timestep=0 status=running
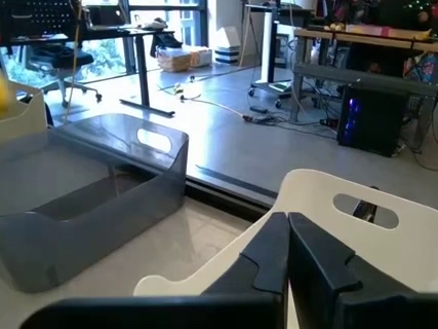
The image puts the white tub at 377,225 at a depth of 0.9 ft.
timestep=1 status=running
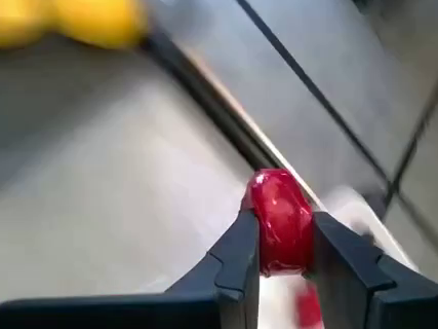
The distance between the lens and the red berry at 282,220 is 0.3 ft.
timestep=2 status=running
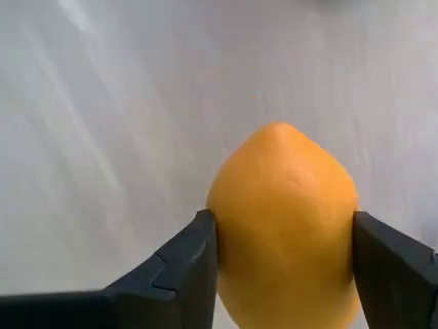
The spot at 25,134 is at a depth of 0.6 ft.
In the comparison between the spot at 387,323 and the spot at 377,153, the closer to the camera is the spot at 387,323.
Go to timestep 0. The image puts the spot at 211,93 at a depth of 13.3 ft.
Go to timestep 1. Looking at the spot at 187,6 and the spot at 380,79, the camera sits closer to the spot at 187,6.
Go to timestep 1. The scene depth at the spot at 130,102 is 0.9 ft.
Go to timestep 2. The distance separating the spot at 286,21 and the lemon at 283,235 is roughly 0.5 ft.
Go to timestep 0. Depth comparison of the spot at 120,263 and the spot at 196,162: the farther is the spot at 196,162.
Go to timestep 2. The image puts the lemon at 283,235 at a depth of 0.3 ft.
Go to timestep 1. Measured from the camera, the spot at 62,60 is 0.9 ft away.
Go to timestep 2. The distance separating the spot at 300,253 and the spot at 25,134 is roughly 0.6 ft.
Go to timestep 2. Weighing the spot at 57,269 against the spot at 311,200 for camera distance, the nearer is the spot at 311,200.
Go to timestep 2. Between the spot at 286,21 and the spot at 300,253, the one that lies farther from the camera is the spot at 286,21.
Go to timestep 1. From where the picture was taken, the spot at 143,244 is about 0.8 ft away.
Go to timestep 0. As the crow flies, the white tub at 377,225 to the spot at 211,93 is 12.8 ft.
